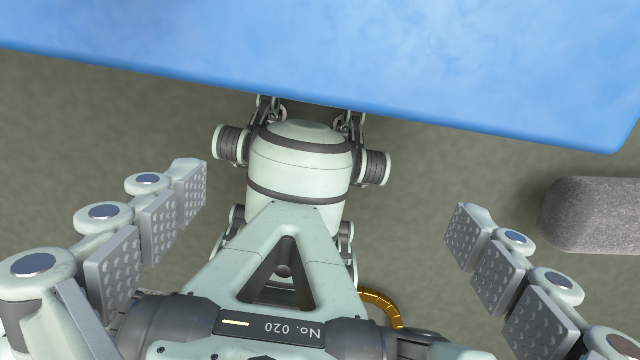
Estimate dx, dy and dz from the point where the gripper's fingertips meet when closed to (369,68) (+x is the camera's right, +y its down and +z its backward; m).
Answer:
(0.059, -0.155, -0.260)

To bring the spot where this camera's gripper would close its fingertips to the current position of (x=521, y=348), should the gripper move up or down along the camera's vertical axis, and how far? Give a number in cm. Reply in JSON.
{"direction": "down", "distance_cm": 4.1}

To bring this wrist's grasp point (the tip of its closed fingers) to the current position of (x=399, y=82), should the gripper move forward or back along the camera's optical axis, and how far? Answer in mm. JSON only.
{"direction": "forward", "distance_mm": 266}

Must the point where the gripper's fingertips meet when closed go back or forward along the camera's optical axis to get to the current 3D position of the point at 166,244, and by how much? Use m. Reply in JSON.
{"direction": "back", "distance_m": 0.037}

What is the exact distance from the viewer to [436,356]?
0.38 metres

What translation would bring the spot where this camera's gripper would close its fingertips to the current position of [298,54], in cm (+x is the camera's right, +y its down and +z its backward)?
(-3.3, -17.1, -25.4)

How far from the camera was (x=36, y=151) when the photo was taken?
1371 millimetres

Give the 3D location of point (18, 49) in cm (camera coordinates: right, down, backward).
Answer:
(-39.5, -17.1, -41.3)

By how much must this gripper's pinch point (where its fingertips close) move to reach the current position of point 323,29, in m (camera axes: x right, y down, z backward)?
(-0.001, -0.197, -0.242)

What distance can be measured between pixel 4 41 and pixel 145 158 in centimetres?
104.0

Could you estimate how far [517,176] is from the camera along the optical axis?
1385 mm

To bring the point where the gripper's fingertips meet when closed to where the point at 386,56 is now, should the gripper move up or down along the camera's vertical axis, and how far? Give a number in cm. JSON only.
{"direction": "up", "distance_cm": 16.8}

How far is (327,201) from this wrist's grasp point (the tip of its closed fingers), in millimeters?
598

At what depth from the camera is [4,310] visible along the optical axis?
0.07 metres

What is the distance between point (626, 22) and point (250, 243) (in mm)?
613

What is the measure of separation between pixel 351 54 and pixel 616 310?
2.19m

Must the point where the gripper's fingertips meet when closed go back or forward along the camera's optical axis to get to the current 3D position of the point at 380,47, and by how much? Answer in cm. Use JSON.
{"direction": "forward", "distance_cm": 24.9}

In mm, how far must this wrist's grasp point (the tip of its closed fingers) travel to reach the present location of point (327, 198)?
595

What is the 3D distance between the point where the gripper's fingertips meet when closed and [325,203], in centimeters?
59.8

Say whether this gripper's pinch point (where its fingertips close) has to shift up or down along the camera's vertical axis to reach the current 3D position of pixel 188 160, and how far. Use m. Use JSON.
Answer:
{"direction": "up", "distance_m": 0.019}
